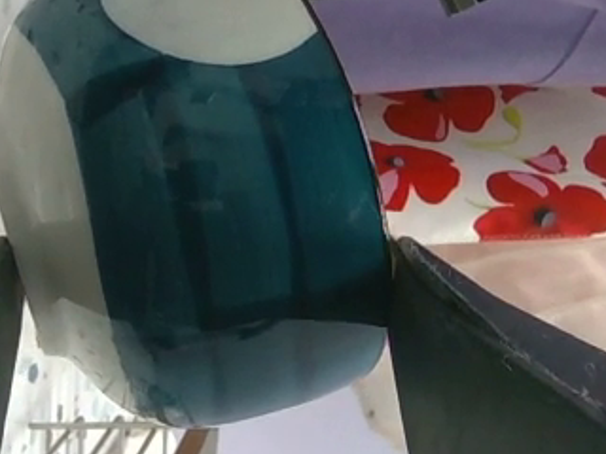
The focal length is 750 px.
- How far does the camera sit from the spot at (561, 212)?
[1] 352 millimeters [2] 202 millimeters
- 1
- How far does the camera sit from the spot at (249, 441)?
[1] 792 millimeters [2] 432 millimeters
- 1
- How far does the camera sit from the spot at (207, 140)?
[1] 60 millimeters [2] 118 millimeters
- 2
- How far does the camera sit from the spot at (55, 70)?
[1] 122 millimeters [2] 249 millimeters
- 1
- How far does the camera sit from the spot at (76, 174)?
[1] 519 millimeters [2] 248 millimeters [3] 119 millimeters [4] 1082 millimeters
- 3
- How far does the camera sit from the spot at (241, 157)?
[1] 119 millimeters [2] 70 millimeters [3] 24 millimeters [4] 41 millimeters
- 1
